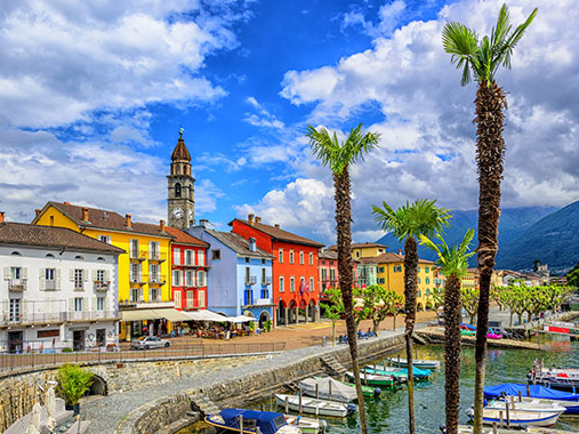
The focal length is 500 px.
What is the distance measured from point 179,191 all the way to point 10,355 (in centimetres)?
4627

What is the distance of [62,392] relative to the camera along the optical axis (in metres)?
27.4

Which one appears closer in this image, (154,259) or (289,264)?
(154,259)

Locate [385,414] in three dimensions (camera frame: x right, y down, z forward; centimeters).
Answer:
(589, 1210, 3052)

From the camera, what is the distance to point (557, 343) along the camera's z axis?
5923 centimetres

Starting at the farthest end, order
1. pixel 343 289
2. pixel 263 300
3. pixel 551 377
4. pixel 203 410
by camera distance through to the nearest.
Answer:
pixel 263 300, pixel 551 377, pixel 203 410, pixel 343 289

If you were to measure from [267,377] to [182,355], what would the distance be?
6.27 m

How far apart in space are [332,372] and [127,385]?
16473 millimetres

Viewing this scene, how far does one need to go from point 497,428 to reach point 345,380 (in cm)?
1591

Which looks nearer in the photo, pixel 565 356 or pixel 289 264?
pixel 565 356

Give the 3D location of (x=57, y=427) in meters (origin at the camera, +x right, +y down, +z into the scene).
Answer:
(-10.85, 9.87, 23.33)

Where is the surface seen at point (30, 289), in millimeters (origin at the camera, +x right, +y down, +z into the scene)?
(-19439, 5447, 37378)

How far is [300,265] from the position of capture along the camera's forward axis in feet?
229

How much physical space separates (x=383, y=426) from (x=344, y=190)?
17629mm

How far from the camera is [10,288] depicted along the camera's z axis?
118 feet

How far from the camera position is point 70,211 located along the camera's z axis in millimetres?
47948

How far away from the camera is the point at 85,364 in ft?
96.7

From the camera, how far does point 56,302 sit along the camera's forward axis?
127ft

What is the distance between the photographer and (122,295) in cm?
4690

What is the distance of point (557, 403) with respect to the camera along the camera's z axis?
28460mm

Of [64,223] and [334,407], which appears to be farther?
[64,223]

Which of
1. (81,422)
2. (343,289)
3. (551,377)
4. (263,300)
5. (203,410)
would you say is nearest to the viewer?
(343,289)

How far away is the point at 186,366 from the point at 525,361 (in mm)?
32565
